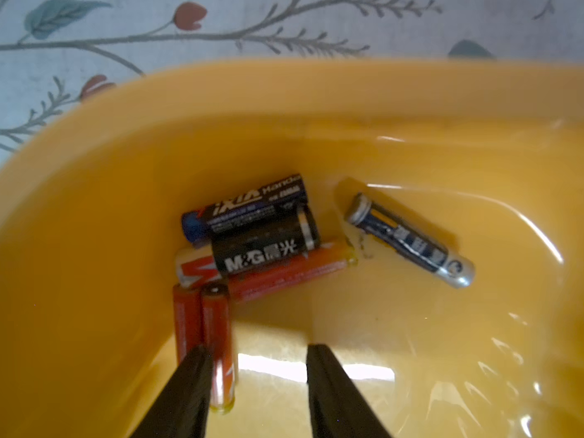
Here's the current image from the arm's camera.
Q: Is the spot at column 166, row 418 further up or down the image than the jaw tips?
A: Down.
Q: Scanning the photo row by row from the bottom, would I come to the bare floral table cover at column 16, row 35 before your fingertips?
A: No.
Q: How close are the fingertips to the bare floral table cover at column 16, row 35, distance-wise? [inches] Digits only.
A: 5.4
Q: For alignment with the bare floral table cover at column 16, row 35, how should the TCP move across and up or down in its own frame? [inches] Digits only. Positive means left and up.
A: [+3.4, +3.7]
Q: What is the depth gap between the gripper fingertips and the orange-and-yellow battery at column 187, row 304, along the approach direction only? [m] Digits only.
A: 0.006
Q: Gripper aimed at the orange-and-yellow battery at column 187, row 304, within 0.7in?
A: No.
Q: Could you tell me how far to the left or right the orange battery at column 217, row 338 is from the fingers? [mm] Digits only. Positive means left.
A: +17
